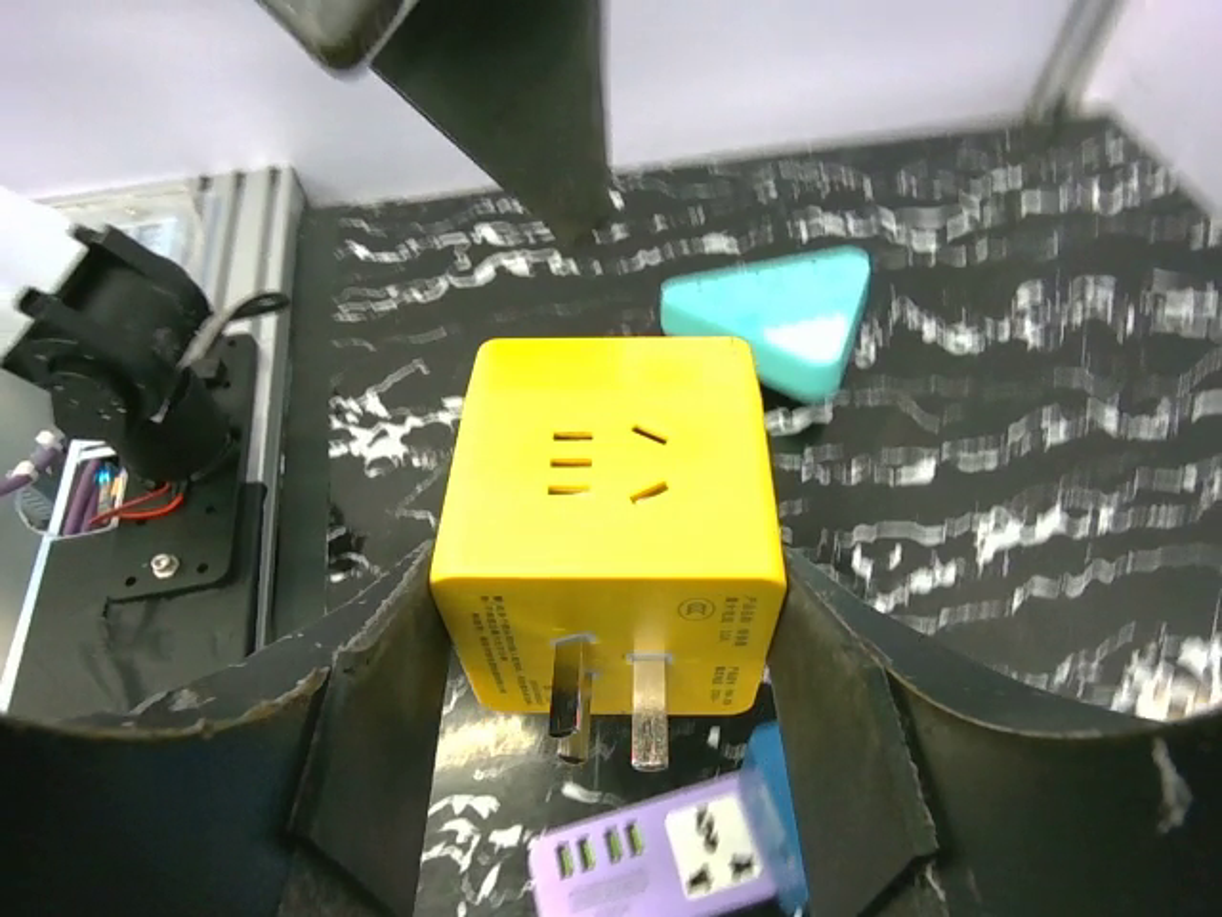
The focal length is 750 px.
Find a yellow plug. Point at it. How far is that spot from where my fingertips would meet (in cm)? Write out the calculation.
Where the fingertips would meet: pixel (609, 564), depth ≈ 14.9 cm
Yellow plug: pixel (608, 577), depth ≈ 11.9 cm
Ahead = object depth − fingertip depth = 11.9 − 14.9 = -3.0 cm
Right of the fingertips ≈ 0.0 cm
Down from the fingertips ≈ -0.2 cm
Straight-line distance = √(ahead² + right² + down²) = √((-3.0)² + 0.0² + (-0.2)²) = 3.0 cm
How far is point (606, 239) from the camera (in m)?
0.595
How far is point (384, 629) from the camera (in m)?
0.100
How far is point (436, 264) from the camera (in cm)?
58.2
